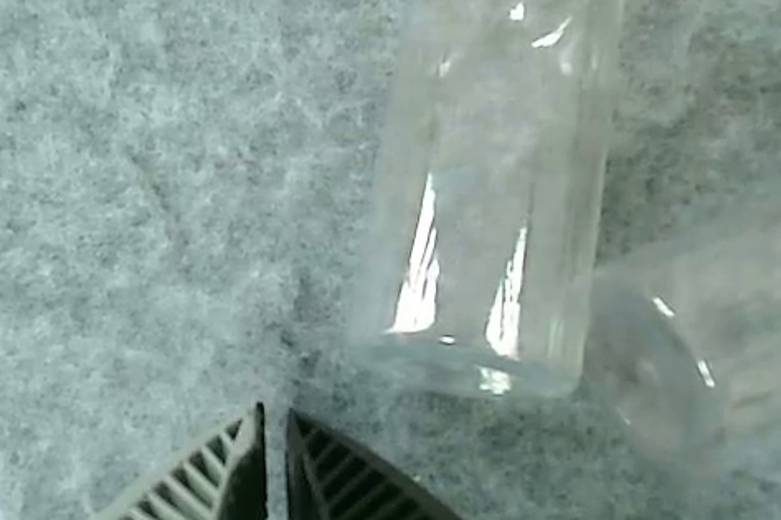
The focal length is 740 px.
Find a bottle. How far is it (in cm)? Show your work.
Location: (492, 98)
Endpoints: (380, 151), (601, 177)
Size in the image = √((601 − 380)² + (177 − 151)²) = 223 px
True size ≈ 4.4 cm
Distance = focal length × true size / size in the image = 740 × 4.4 / 223 = 14.6 cm
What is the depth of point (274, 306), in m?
0.148
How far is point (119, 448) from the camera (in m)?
0.145
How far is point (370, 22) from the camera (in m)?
0.159
